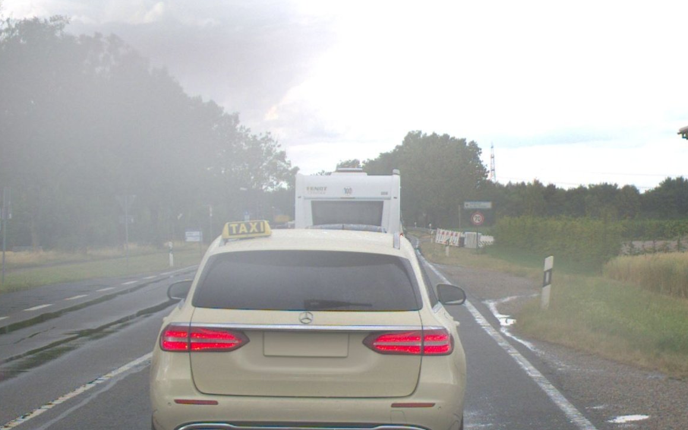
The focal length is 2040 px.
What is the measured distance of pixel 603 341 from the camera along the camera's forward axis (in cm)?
2445

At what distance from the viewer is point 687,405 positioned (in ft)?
57.7

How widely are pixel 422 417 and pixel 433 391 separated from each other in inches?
6.4

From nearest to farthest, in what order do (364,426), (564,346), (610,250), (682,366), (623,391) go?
(364,426)
(623,391)
(682,366)
(564,346)
(610,250)

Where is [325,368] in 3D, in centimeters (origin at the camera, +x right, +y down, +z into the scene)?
(-10, 82, 1100)

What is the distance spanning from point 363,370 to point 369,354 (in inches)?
4.0

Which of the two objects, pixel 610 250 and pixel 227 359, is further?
pixel 610 250

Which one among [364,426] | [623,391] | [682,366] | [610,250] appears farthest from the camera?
[610,250]

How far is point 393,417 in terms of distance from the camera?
1085 cm

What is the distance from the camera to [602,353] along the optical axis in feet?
76.5

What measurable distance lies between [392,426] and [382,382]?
25 centimetres

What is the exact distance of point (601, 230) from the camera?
73.8 m

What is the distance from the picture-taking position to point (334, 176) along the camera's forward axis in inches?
1718

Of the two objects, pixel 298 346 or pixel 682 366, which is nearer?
pixel 298 346

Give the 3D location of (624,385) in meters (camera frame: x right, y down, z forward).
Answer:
(2.71, 1.64, 19.60)

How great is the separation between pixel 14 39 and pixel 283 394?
69.2m

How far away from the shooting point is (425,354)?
10.9 meters

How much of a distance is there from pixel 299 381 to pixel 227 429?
0.45 meters

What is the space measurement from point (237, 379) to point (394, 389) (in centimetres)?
84

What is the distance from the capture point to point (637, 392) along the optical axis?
62.5 ft

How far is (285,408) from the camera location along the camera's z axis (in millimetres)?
10834

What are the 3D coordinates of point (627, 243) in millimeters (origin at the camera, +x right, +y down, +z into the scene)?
(9234, 923, 66048)
